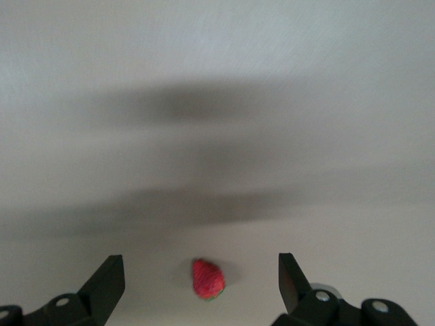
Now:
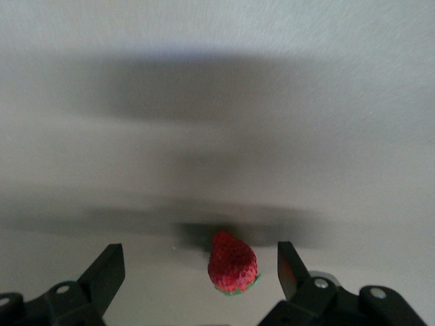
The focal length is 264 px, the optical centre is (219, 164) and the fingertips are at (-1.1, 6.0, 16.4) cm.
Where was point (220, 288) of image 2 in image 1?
[200, 296]
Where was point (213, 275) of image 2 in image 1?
[194, 288]
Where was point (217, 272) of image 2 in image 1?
[197, 286]
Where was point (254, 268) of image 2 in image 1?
[222, 281]
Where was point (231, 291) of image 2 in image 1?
[207, 297]
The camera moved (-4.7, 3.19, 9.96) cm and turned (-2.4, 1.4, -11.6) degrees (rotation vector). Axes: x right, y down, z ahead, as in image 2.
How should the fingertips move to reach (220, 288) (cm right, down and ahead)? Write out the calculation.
Same point in image 1: (200, 296)
Lens distortion: small
With the camera's turn undone = (200, 296) rotated by (2.4, -1.4, 11.6) degrees = (169, 276)
Disparity in x = 169 - 220 = -51 px
Pixels from centre = 169 - 219 = -50 px
Depth = (focal length * move right - pixels from centre * move ahead) / disparity = (264 * (-4.7) - (-50) * 9.96) / (-51) = (-1240.8 - (-498)) / (-51) = -742.8 / (-51) = 14.6 cm
Right of the camera = (x - centre x) * depth / focal length = (220 - 219) * 14.6 / 264 = 0.1 cm
Down from the camera = (y - centre y) * depth / focal length = (288 - 164) * 14.6 / 264 = 6.9 cm
From the fingertips = (right, down, depth) - fingertips = (0.1, 6.9, 14.6) - (-1.1, 6.0, 16.4) = (1.2, 0.9, -1.8) cm
Between the fingers? yes
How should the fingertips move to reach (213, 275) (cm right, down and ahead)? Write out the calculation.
Same point in image 1: (194, 288)
Lens distortion: small
With the camera's turn undone = (194, 288) rotated by (2.4, -1.4, 11.6) degrees = (165, 267)
Disparity in x = 165 - 213 = -48 px
Pixels from centre = 165 - 219 = -54 px
Depth = (focal length * move right - pixels from centre * move ahead) / disparity = (264 * (-4.7) - (-54) * 9.96) / (-48) = (-1240.8 - (-537.84)) / (-48) = -702.96 / (-48) = 14.6 cm
Right of the camera = (x - centre x) * depth / focal length = (213 - 219) * 14.6 / 264 = -0.3 cm
Down from the camera = (y - centre y) * depth / focal length = (275 - 164) * 14.6 / 264 = 6.1 cm
From the fingertips = (right, down, depth) - fingertips = (-0.3, 6.1, 14.6) - (-1.1, 6.0, 16.4) = (0.8, 0.1, -1.8) cm
Between the fingers? yes
